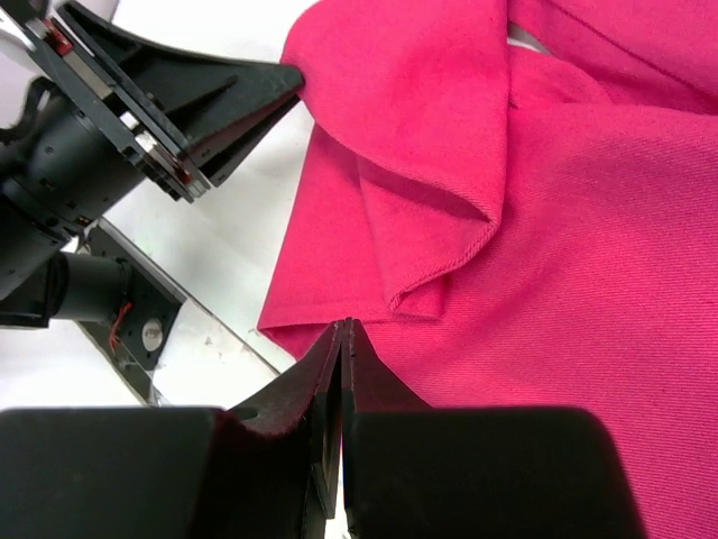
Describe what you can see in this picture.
A bright pinkish-red piece of fabric lies partly folded on a white surface, with a black robot gripper holding its edge at the upper left and dark gripper fingers in the foreground.
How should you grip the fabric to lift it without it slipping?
Pinch a folded edge firmly
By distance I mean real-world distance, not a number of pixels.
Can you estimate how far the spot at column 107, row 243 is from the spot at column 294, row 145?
26.1 centimeters.
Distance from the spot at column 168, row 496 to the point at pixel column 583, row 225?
20.9 centimeters.
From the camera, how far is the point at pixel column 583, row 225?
20.1 centimeters.
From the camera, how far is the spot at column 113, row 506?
3.0 centimeters.
